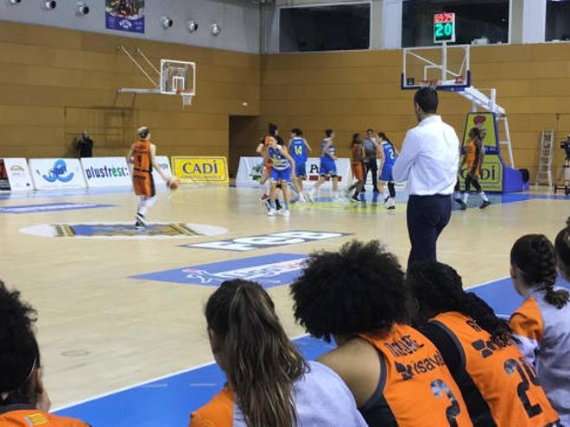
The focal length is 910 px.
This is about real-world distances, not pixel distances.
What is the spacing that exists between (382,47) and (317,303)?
3113 cm

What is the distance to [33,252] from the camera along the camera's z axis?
11.7 metres

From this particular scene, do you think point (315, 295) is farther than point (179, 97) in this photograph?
No

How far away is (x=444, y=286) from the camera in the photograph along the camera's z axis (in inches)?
135

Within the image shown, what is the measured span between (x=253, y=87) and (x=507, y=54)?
9.95 m

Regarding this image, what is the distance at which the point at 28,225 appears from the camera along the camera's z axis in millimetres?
15149

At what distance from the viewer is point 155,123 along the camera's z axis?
31430mm

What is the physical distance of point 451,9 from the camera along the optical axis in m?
31.7

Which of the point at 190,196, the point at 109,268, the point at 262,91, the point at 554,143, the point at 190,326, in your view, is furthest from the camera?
the point at 262,91

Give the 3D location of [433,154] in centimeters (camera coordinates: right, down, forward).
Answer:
(115, -46, 713)

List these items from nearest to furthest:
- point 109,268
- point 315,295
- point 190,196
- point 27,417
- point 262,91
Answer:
point 27,417 < point 315,295 < point 109,268 < point 190,196 < point 262,91

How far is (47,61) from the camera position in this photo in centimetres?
2783

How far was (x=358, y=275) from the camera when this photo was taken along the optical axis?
282 cm

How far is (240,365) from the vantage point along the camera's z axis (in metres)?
2.38

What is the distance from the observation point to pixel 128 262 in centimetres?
1105

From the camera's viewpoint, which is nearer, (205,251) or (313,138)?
(205,251)

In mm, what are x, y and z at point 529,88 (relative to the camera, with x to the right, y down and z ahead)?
(8206, -4199, 30852)

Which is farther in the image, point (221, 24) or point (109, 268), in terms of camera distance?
point (221, 24)

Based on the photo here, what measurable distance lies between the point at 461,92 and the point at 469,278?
16747 millimetres

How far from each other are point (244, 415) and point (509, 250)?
10.5m

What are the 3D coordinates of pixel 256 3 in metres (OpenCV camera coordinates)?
(-1.08, -8.07, 34.98)

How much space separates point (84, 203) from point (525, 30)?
56.5 feet

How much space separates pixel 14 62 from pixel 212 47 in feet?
28.4
